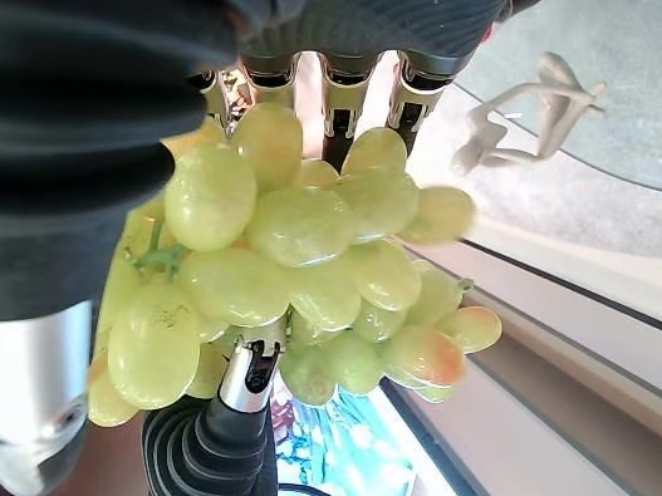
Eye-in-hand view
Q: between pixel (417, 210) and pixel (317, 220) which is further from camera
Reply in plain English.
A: Comparing how far pixel (417, 210) and pixel (317, 220) are from the camera, the farther is pixel (417, 210).
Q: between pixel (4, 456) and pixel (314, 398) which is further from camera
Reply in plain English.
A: Comparing how far pixel (4, 456) and pixel (314, 398) are from the camera, the farther is pixel (314, 398).
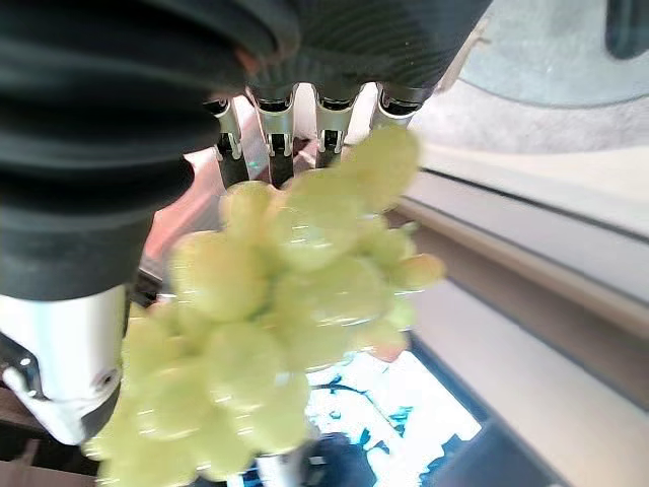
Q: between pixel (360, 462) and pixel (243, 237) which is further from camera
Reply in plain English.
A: Comparing how far pixel (360, 462) and pixel (243, 237) are from the camera, the farther is pixel (360, 462).
